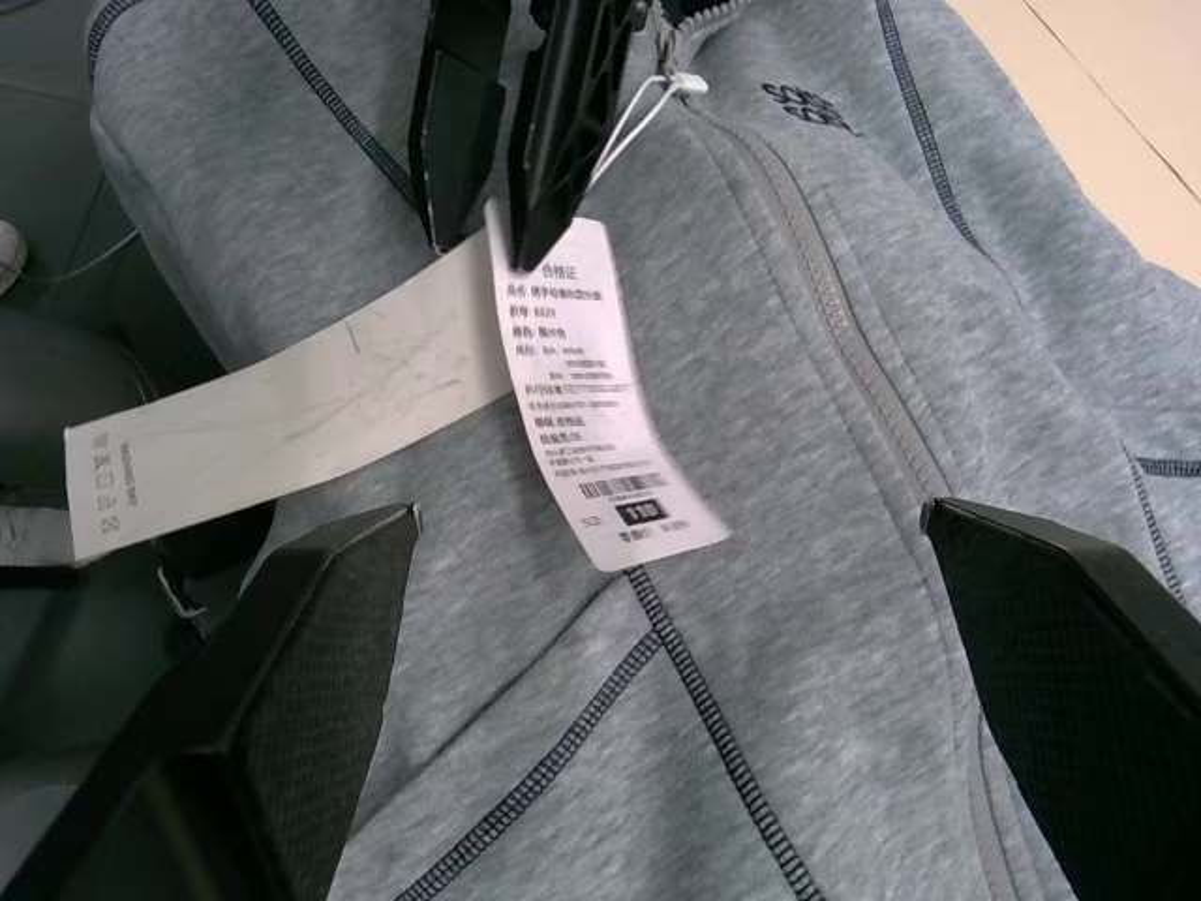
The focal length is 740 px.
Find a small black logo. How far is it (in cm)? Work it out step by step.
Position in the image: (802, 104)
Edges: (763, 84), (853, 129)
Apparent size = √((853 - 763)² + (129 - 84)²) = 101 px
True size ≈ 3.7 cm
Depth = focal length · true size / apparent size = 740 · 3.7 / 101 = 27.1 cm
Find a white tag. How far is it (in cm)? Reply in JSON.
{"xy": [631, 507], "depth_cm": 19.8}
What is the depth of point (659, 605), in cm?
19.8
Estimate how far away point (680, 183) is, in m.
0.226
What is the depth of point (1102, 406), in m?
0.243
